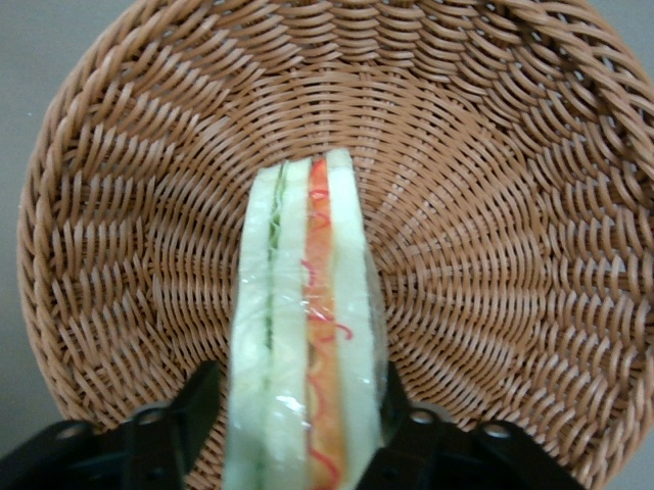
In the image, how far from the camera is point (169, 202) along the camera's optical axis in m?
0.210

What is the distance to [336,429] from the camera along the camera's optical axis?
120mm

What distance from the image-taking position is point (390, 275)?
0.213 m

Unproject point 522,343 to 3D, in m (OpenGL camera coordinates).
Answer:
(0.104, -0.050, -0.212)

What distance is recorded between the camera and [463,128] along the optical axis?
193mm

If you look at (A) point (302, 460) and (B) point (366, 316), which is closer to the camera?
(A) point (302, 460)

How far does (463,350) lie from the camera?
21.5 centimetres

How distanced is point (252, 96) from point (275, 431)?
6.05 inches

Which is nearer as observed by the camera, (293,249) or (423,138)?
(293,249)

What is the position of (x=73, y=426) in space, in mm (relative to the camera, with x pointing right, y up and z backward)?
(-69, -48, -106)

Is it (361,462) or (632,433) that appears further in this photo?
(632,433)

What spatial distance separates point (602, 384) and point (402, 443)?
0.137 metres

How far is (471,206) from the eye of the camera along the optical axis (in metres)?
0.199

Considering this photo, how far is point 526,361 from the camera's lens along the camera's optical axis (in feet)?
0.696

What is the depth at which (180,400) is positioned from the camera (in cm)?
12.4

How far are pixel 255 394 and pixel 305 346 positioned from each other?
0.85 inches

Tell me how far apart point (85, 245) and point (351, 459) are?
0.160 m

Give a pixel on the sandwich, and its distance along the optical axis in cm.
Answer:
(308,296), 14.0 cm
